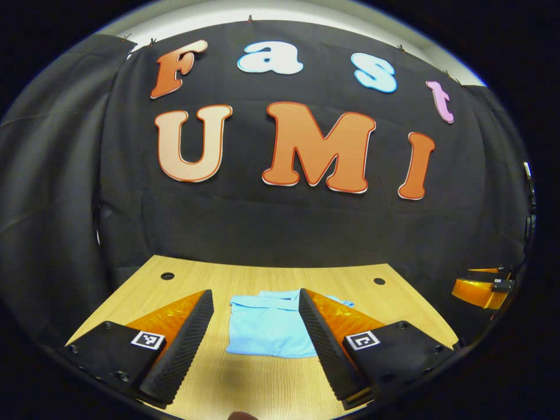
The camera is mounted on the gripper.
In the actual world, the spot at <261, 354> is how far from the spot at <384, 261>? Answer: 705 mm.
Is the spot at <266, 227> out past 2000 mm from the camera? Reply YES or NO. Answer: NO.
The spot at <265, 95> and the spot at <384, 261>: which is further from the camera? Answer: The spot at <384, 261>.
Say the depth of the spot at <225, 87>. Answer: 504 mm.
Range to the spot at <261, 354>? Answer: 314 mm.
Estimate the true distance between the spot at <225, 87> and the spot at <265, 240>. Answer: 665 mm.
Distance of the spot at <265, 240> from the lens? Answer: 697 mm.
I'd like to know the distance between the spot at <266, 227> and the spot at <240, 217>. Answer: 106 mm.
